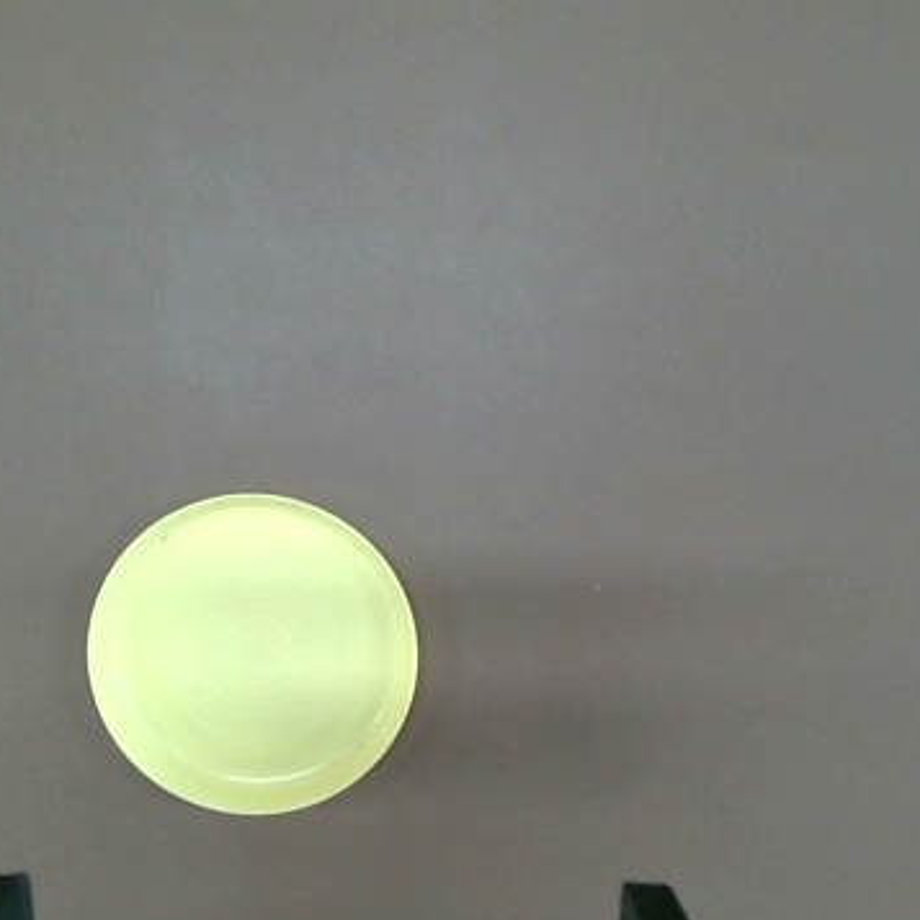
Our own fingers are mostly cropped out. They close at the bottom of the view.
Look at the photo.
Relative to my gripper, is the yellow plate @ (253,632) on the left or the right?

Left, that's it.

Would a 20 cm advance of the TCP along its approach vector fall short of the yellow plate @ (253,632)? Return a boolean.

True

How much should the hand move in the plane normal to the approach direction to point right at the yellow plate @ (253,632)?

It's 7.0 cm left and 4.2 cm down.

